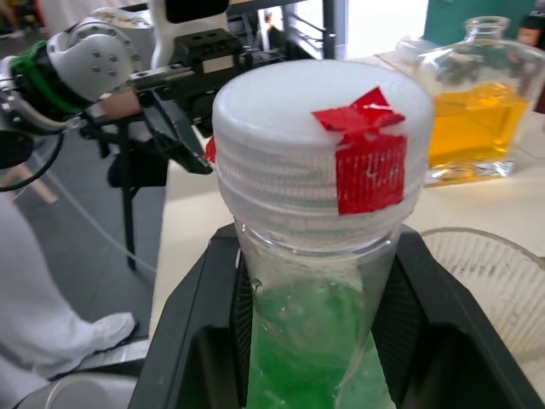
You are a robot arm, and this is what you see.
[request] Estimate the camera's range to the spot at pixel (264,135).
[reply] approximately 52 mm
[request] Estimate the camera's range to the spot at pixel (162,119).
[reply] approximately 165 mm
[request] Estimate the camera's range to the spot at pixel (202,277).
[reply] approximately 65 mm
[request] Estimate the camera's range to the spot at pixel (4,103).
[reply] approximately 258 mm
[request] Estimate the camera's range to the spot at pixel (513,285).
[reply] approximately 156 mm
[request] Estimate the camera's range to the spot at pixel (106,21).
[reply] approximately 252 mm
